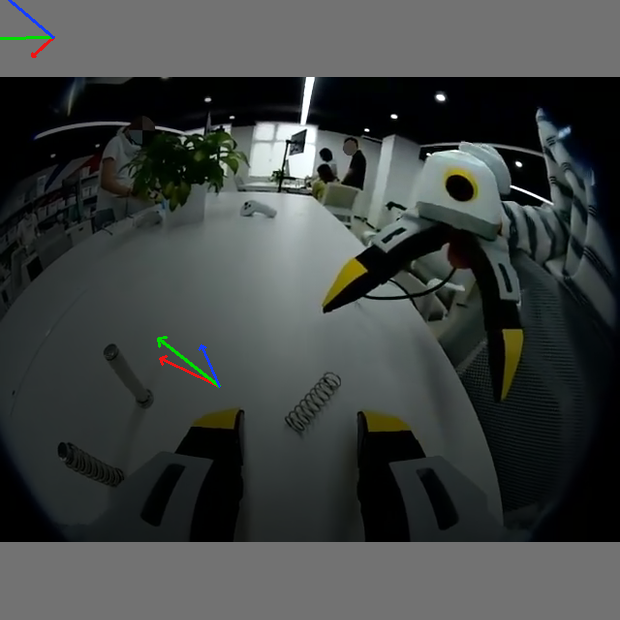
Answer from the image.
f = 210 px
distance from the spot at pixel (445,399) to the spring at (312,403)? Best guess: 13.4 centimetres.
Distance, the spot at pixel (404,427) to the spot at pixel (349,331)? approx 13.9 centimetres
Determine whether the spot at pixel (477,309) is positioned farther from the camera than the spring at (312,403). Yep.
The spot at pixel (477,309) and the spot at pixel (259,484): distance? Around 28.4 centimetres, point to point.
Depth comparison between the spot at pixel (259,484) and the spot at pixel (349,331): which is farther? Farther: the spot at pixel (349,331)
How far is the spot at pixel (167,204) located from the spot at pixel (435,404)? approx 74.1 centimetres
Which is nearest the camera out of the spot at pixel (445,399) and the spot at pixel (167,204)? The spot at pixel (445,399).
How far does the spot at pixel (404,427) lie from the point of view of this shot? Close to 8.6 centimetres.
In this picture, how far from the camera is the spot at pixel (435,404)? 15.1 centimetres or so.
